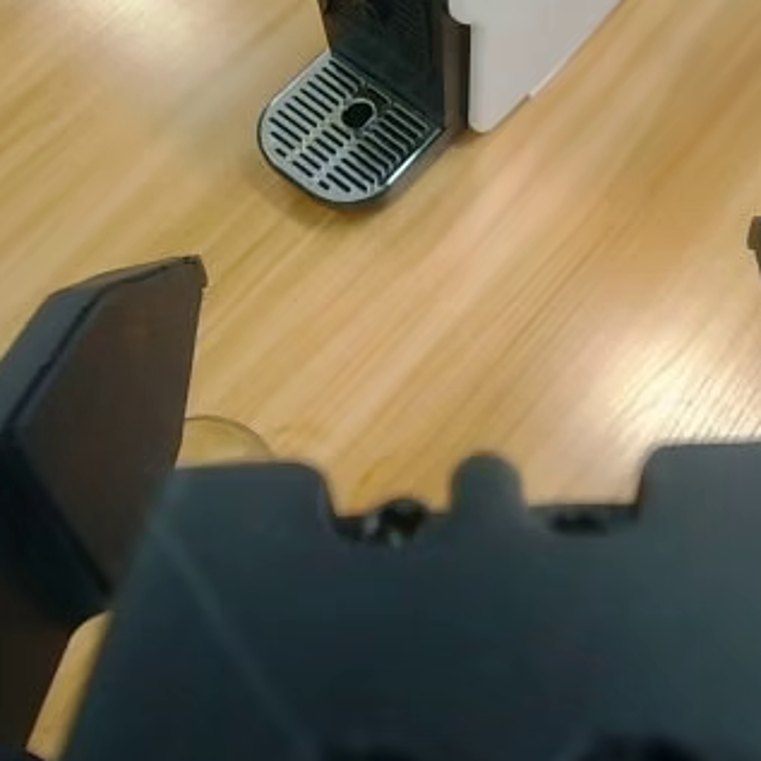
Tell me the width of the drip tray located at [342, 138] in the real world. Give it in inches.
3.3 inches
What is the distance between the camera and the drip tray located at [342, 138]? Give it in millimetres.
380 millimetres
